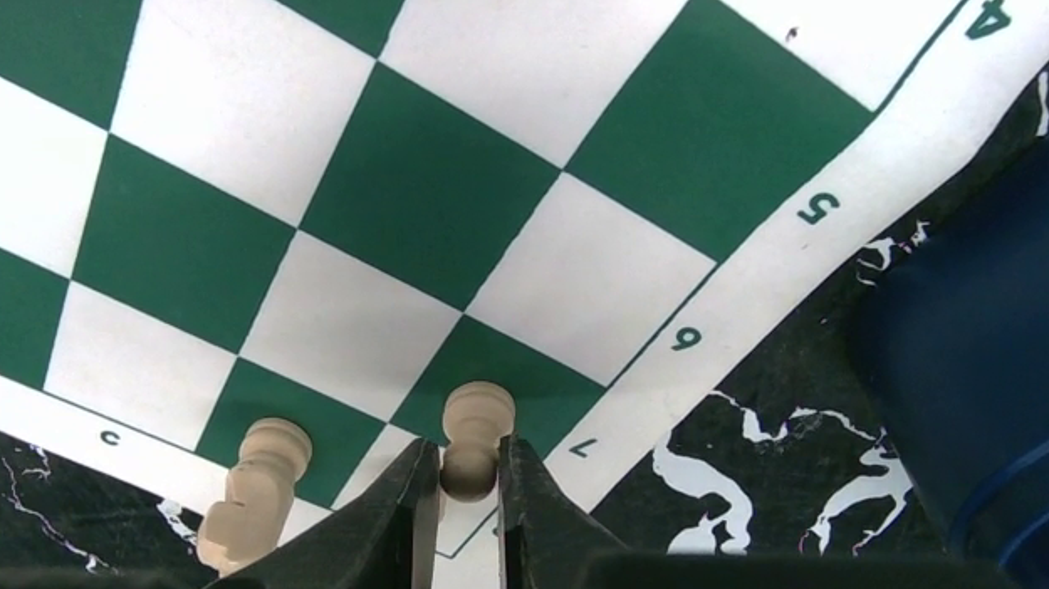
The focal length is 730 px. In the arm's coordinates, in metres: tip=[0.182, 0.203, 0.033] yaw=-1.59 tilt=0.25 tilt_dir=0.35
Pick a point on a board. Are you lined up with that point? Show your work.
Board: at (445, 188)
Going straight down, the gripper lands at: (464, 455)
Gap right in the image ≈ -0.004 m
Gap up in the image ≈ 0.050 m
Image right, in the arm's axes = (cos(yaw), sin(yaw)) = (cos(-1.59), sin(-1.59)) = (-0.019, -1.000)
Image up, in the arm's axes = (-sin(yaw), cos(yaw)) = (1.000, -0.019)
Move = gap right * image right + gap up * image up = -0.004 * (-0.019, -1.000) + 0.050 * (1.000, -0.019) = (0.050, 0.003) m
New position = tip + move = (0.182, 0.203) + (0.050, 0.003) = (0.232, 0.206) m
Distance to move = sqrt(0.050^2 + 0.003^2) = 0.050 m
Lined up (within 0.02 m)? 0.050 >= 0.02, so no
